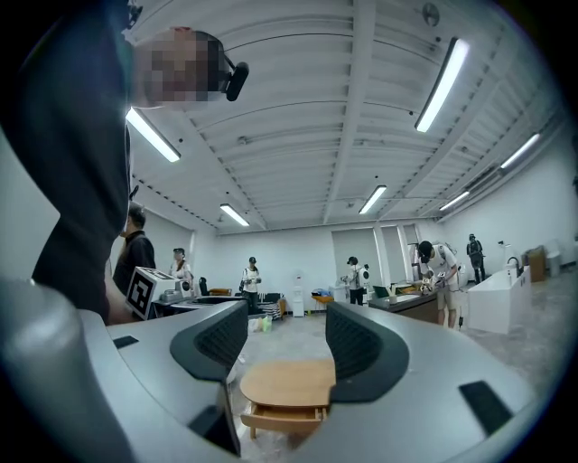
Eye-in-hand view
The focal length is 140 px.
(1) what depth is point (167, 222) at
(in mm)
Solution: Depth: 2831 mm.
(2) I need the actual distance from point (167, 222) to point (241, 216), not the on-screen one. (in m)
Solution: It comes to 2.009 m.
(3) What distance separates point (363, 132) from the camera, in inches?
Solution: Roughly 56.6 in.
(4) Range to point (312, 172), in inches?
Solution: 88.8 in, roughly.
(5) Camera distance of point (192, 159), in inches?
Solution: Depth: 67.9 in.
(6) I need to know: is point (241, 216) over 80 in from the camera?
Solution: Yes
